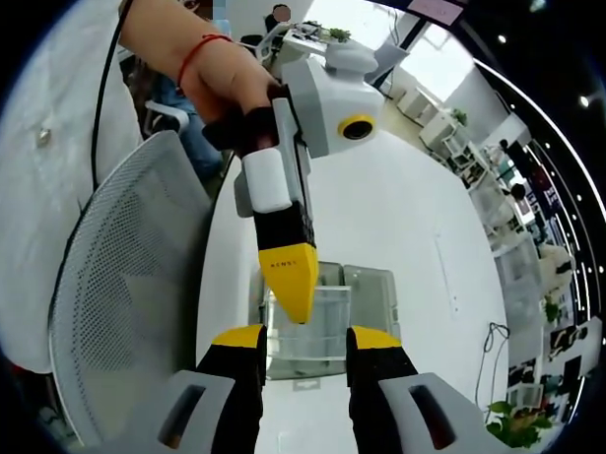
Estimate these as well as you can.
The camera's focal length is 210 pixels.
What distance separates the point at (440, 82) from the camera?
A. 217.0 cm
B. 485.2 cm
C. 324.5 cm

C

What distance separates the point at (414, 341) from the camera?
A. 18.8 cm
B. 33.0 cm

B

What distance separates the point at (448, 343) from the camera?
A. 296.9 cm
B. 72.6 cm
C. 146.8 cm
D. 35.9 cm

D

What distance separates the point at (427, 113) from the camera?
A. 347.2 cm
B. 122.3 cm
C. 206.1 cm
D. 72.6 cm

A

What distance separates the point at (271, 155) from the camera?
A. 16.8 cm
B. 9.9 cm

B

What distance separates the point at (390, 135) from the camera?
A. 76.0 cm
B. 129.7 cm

A

